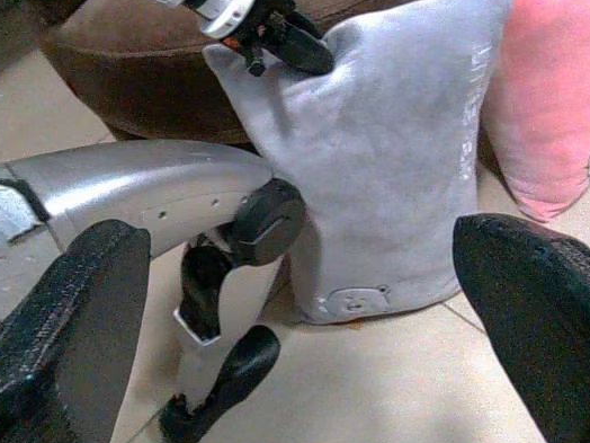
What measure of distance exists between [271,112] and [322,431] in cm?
39.6

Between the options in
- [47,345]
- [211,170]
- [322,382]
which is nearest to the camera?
[47,345]

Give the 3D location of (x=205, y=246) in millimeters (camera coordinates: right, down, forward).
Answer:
(-88, 24, 450)

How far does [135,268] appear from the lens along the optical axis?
9.3 centimetres

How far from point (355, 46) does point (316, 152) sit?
0.10m

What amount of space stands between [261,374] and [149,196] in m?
0.38

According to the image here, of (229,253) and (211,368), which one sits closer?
(229,253)

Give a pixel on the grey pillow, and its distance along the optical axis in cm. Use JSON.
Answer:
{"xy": [396, 157], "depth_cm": 43.3}

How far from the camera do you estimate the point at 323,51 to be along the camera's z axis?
373 mm

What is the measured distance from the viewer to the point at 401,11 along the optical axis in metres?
0.38

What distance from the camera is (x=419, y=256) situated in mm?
544

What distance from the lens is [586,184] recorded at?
2.010 feet

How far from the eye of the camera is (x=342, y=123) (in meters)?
0.41

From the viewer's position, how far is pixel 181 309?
0.50m

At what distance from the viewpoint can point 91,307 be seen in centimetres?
7.1

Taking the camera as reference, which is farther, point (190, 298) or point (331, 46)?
point (190, 298)

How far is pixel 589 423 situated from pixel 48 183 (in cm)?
28.2

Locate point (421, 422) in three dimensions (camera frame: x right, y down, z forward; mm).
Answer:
(148, 235, 559)
